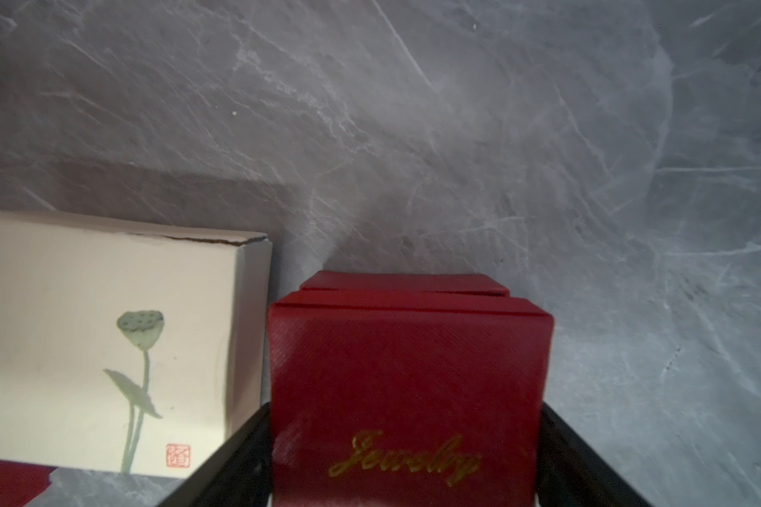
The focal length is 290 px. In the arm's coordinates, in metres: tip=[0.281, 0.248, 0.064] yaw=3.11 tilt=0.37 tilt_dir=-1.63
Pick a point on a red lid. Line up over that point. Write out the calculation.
Red lid: pixel (409, 380)
Going straight down, the gripper lands at: (406, 417)
Error right in the picture ≈ 0.000 m
Error up in the picture ≈ 0.016 m
Picture right, in the arm's axes = (cos(yaw), sin(yaw)) = (cos(3.11), sin(3.11)) = (-1.000, 0.032)
Picture up, in the arm's axes = (-sin(yaw), cos(yaw)) = (-0.032, -1.000)
Move = error right * picture right + error up * picture up = 0.000 * (-1.000, 0.032) + 0.016 * (-0.032, -1.000) = (-0.001, -0.016) m
Goal = tip + move = (0.281, 0.248) + (-0.001, -0.016) = (0.280, 0.232) m
Distance to move = sqrt((-0.001)^2 + (-0.016)^2) = 0.016 m
Lined up already (within 0.02 m)? 0.016 < 0.02, so yes
